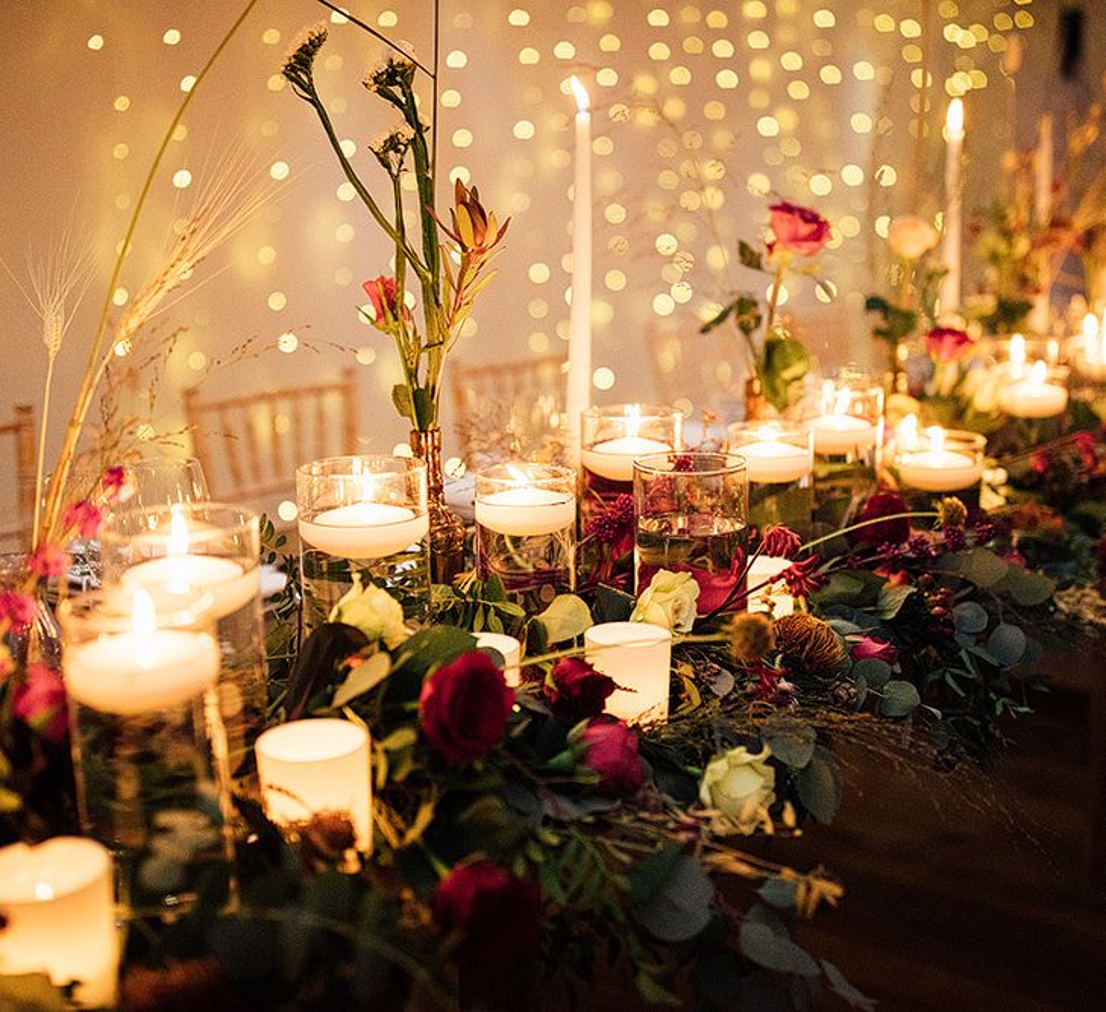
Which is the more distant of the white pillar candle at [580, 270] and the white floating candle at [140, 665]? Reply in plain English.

In terms of distance to the camera, between the white pillar candle at [580, 270] and the white floating candle at [140, 665] the larger belongs to the white pillar candle.

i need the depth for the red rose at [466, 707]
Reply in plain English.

The camera sees the red rose at [466, 707] at a depth of 102.1 cm.

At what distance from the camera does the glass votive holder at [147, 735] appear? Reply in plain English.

The picture puts the glass votive holder at [147, 735] at a depth of 95.4 cm.

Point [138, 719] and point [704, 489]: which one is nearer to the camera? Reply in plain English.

Measured from the camera, the closer of point [138, 719] and point [704, 489] is point [138, 719].

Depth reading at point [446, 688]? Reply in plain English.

The picture puts point [446, 688] at a depth of 102.0 cm.

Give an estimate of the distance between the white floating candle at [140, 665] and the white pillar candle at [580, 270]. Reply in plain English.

Measured point to point, the white floating candle at [140, 665] and the white pillar candle at [580, 270] are 72.7 cm apart.

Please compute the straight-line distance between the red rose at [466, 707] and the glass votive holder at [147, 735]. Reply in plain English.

A straight line from the red rose at [466, 707] to the glass votive holder at [147, 735] would be 16.9 cm long.

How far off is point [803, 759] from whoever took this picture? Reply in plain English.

The range from the camera to point [803, 759] is 119.0 cm.

